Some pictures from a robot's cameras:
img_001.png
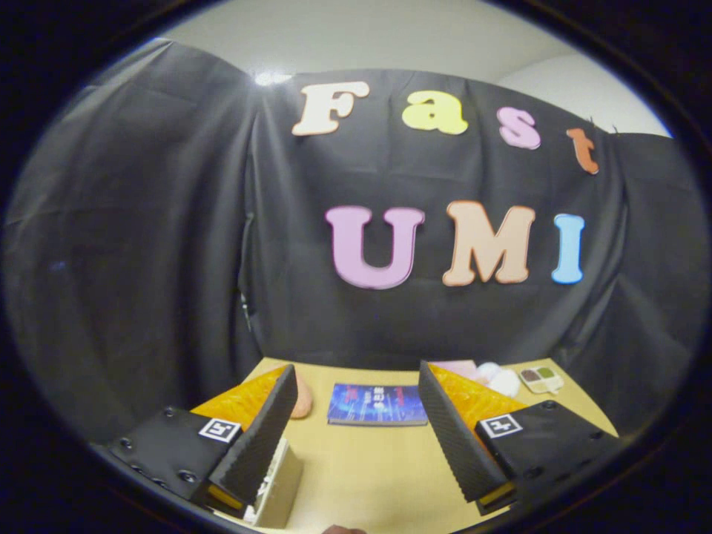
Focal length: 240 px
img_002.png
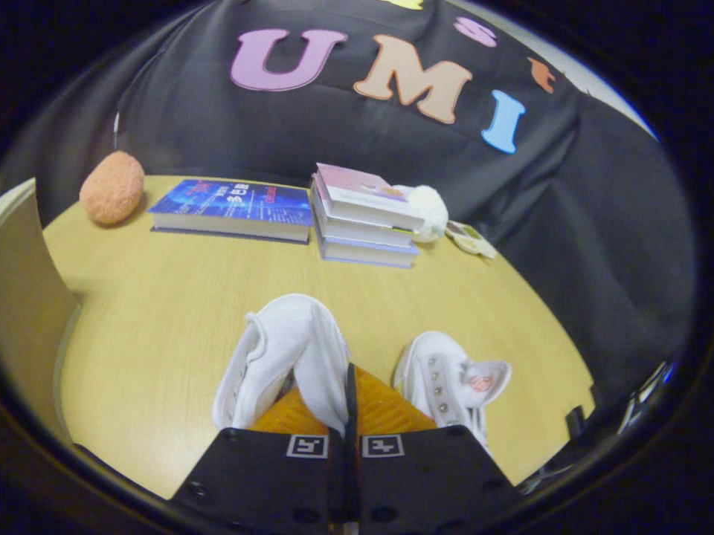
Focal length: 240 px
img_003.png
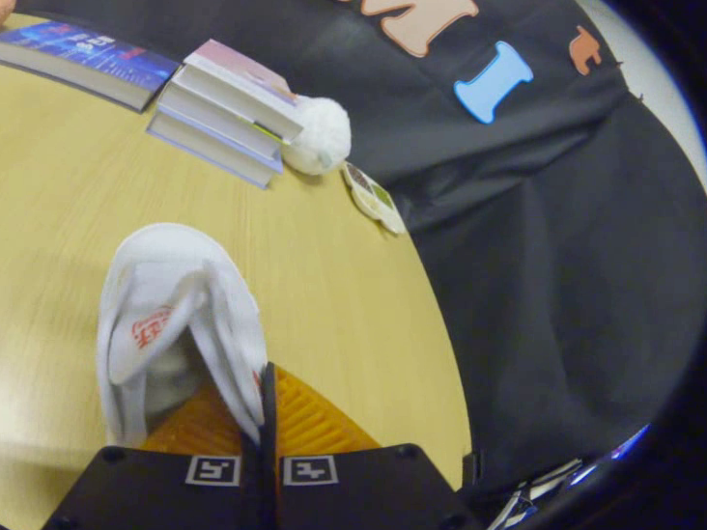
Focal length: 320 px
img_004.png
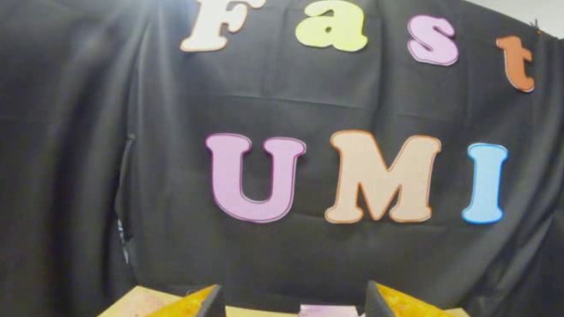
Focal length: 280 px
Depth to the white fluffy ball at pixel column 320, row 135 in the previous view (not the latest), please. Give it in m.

0.414

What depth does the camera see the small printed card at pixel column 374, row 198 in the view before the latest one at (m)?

0.614

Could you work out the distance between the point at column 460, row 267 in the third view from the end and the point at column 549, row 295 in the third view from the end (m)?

0.697

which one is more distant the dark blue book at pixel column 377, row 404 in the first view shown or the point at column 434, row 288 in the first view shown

point at column 434, row 288 in the first view shown

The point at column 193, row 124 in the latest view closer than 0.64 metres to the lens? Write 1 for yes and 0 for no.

0

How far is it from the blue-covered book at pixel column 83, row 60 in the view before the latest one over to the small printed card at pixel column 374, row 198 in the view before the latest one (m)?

0.554

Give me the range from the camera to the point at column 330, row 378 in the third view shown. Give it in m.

0.259

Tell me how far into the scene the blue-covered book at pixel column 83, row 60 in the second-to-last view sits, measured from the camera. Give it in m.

0.181

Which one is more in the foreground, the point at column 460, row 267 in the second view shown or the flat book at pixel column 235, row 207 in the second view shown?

flat book at pixel column 235, row 207 in the second view shown

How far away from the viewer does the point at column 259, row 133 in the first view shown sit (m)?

0.800

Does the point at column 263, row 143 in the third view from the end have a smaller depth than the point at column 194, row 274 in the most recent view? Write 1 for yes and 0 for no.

1

